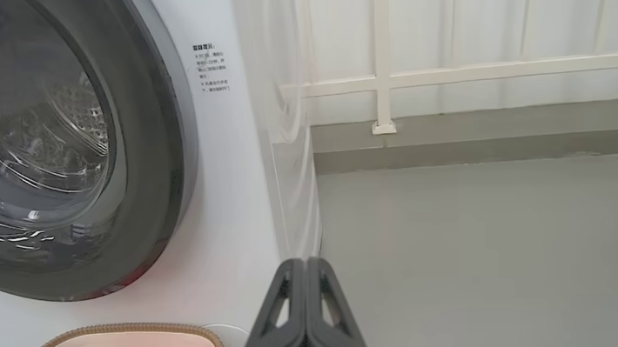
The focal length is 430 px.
The difference in camera distance, the white railing seen at 517,62 minus the point at 70,135, is 33.0 inches.
The difference in camera distance, the point at 357,165 minus the point at 565,247, is 18.9 inches.
The range from the camera to the point at 43,63 is 20.4 inches.
The distance from the camera to the point at 512,247 is 37.3 inches.
Measured from the camera, the point at 481,244 is 38.3 inches away.
The point at 522,214 is at a depth of 42.1 inches.
